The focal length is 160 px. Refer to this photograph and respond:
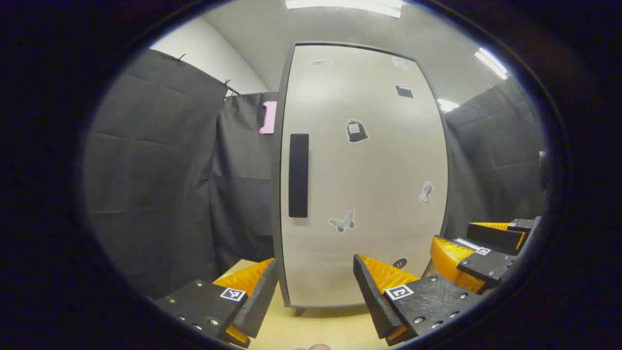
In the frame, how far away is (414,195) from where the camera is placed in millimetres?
264

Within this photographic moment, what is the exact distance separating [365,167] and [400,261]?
259 millimetres

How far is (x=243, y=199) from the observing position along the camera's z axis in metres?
0.868

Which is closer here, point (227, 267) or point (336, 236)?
point (336, 236)

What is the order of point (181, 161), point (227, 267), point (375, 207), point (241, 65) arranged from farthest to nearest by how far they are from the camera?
point (241, 65)
point (227, 267)
point (181, 161)
point (375, 207)

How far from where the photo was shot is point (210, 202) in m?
0.842

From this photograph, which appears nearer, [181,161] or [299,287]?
[299,287]

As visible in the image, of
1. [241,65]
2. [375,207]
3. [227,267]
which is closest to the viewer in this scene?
[375,207]

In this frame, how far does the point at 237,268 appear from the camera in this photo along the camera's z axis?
56.4 centimetres

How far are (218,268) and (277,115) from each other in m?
1.108

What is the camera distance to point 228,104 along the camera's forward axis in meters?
1.020

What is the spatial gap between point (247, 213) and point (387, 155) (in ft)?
2.781

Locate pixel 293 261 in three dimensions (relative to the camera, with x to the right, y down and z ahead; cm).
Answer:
(-3.6, 19.8, 27.2)

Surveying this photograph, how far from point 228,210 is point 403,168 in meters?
0.939

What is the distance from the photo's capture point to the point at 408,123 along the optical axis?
0.878 ft

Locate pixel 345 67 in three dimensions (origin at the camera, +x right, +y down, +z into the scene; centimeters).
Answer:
(8.0, -28.2, 27.6)

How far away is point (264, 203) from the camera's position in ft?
2.864

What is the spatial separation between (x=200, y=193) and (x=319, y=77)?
93.3 centimetres

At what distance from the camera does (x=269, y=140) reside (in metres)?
0.987

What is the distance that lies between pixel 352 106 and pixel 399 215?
262 millimetres

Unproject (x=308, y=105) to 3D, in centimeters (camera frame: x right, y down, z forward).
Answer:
(-0.5, -15.2, 27.5)

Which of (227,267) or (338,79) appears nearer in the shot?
(338,79)

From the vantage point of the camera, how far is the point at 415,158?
26.6 cm
